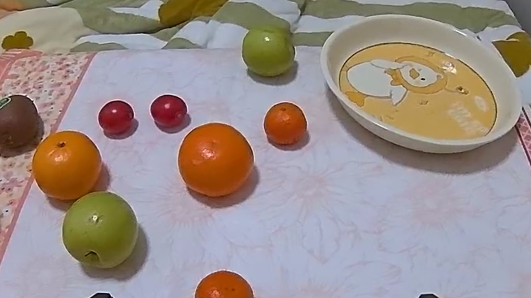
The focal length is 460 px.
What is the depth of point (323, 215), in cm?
35.1
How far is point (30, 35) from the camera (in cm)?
81.4
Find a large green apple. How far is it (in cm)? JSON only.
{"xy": [100, 229], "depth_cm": 29.6}
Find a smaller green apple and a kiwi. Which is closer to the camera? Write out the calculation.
Smaller green apple: at (268, 51), depth ≈ 42.7 cm
Kiwi: at (13, 122), depth ≈ 38.1 cm
Compare the depths: 38.1 < 42.7
Answer: kiwi
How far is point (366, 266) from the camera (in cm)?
32.3
